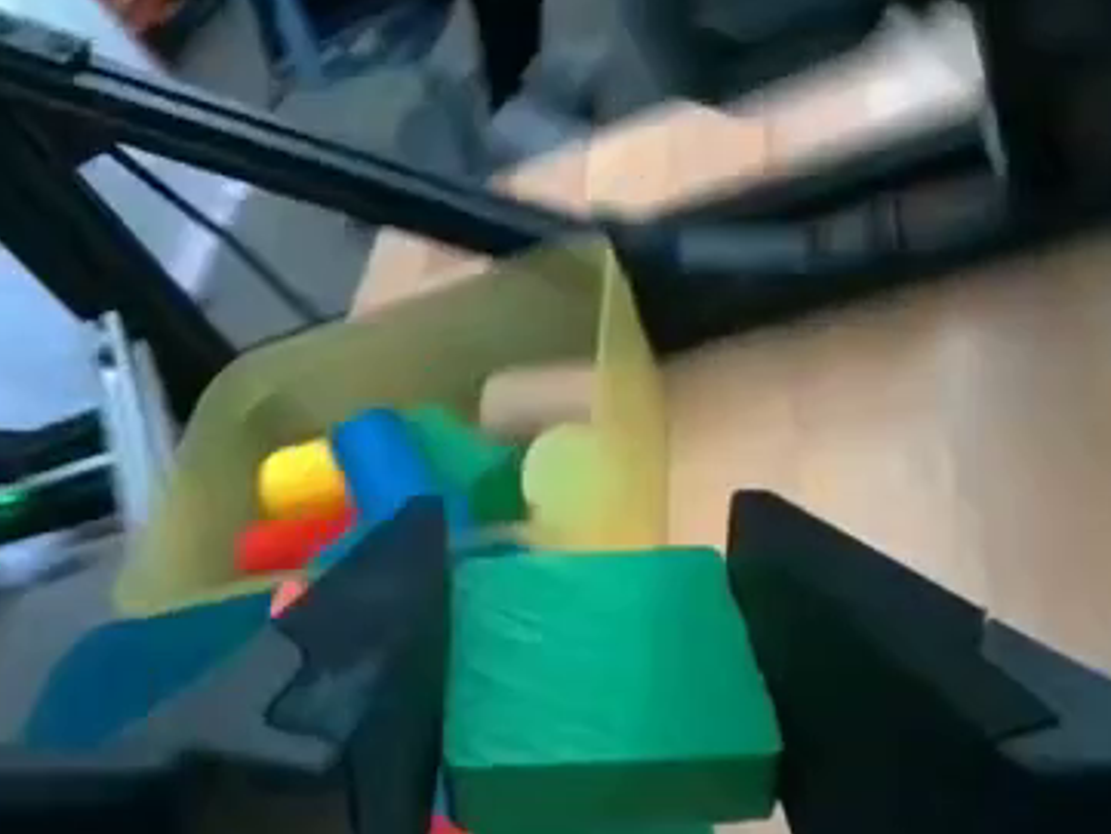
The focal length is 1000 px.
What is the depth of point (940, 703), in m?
0.063
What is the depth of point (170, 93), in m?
0.365
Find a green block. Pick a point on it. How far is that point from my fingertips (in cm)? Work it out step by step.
Where the fingertips would meet: pixel (581, 557), depth ≈ 10.9 cm
Green block: pixel (610, 733), depth ≈ 8.6 cm
Ahead = object depth - fingertip depth = 8.6 - 10.9 = -2.3 cm
Right of the fingertips ≈ 0.0 cm
Down from the fingertips ≈ 1.1 cm
Distance = sqrt(ahead^2 + right^2 + down^2) = sqrt((-2.3)^2 + 0.0^2 + 1.1^2) = 2.5 cm
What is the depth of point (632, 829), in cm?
8.8
